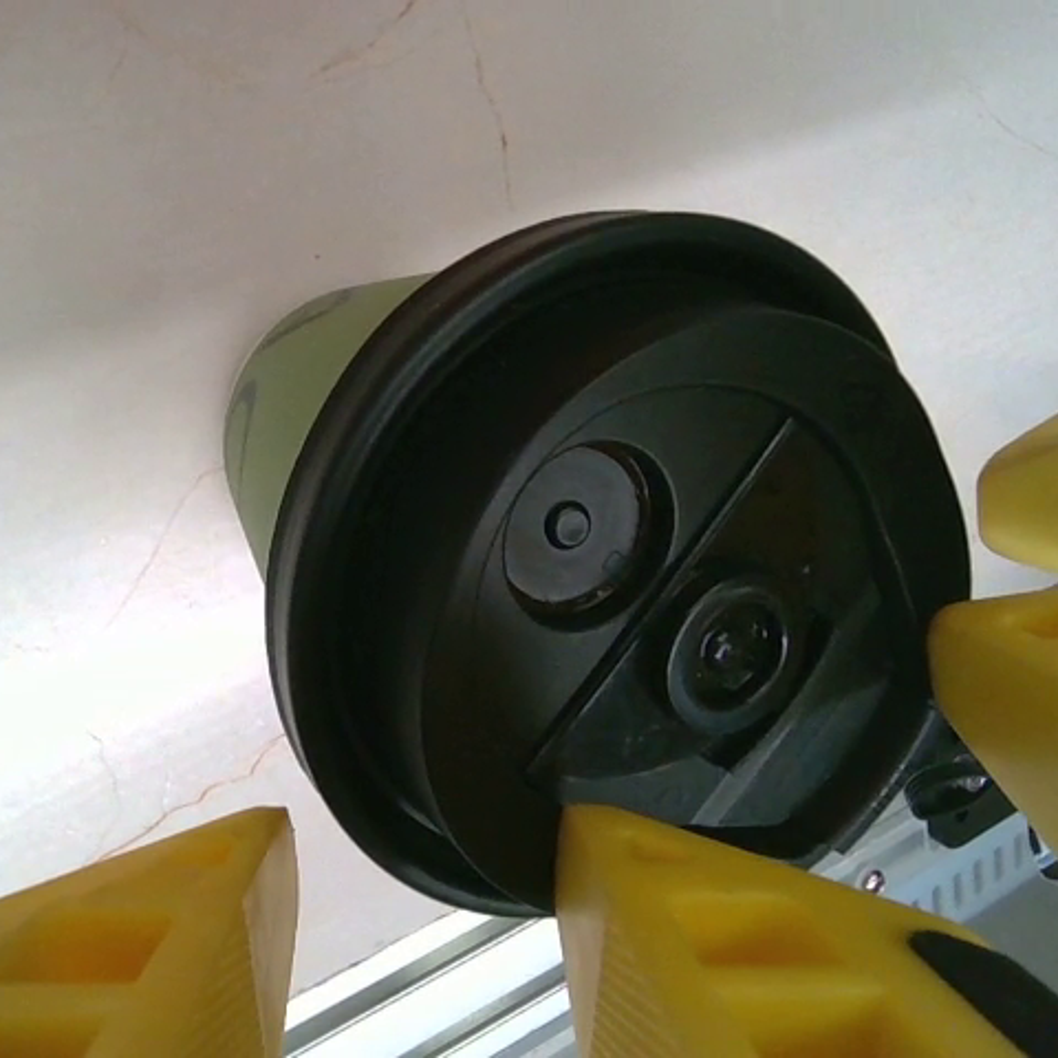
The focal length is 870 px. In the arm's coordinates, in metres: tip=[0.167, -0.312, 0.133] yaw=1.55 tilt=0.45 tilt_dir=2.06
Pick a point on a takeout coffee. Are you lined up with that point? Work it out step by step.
Takeout coffee: at (631, 549)
Going straight down, the gripper lands at: (420, 842)
Error right in the picture ≈ 0.022 m
Error up in the picture ≈ 0.031 m
Picture right, in the arm's axes = (cos(yaw), sin(yaw)) = (cos(1.55), sin(1.55)) = (0.021, 1.000)
Picture up, in the arm's axes = (-sin(yaw), cos(yaw)) = (-1.000, 0.021)
Move = error right * picture right + error up * picture up = 0.022 * (0.021, 1.000) + 0.031 * (-1.000, 0.021) = (-0.031, 0.023) m
New position = tip + move = (0.167, -0.312) + (-0.031, 0.023) = (0.136, -0.289) m
Distance to move = sqrt((-0.031)^2 + 0.023^2) = 0.039 m
Lined up (within 0.02 m)? 0.039 >= 0.02, so no
